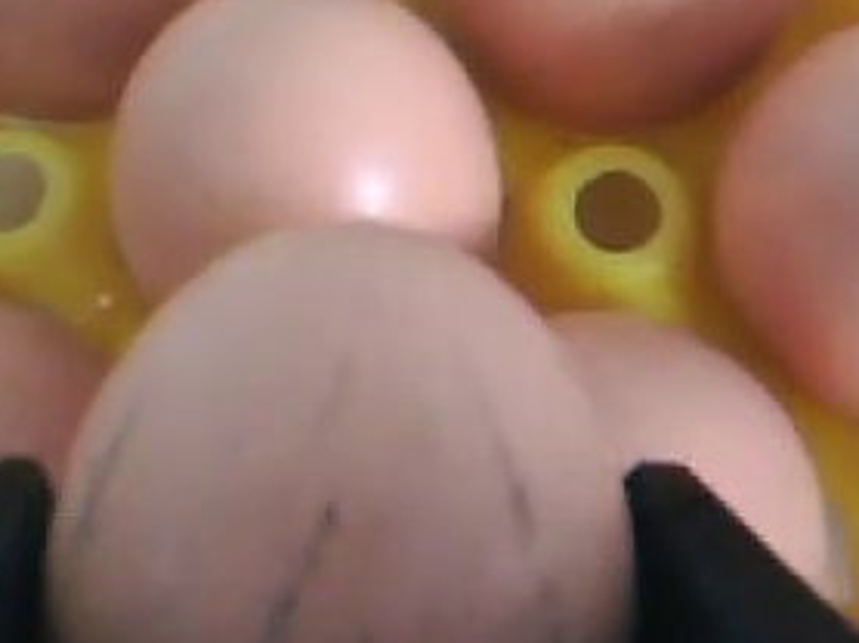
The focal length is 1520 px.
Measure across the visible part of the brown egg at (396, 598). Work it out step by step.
Actual size ≈ 3.8 cm
Edges: (50, 598), (628, 598)
Apparent size = 628 − 50 = 578 px
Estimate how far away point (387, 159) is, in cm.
14.9
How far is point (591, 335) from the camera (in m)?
0.14
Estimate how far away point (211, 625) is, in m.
0.09
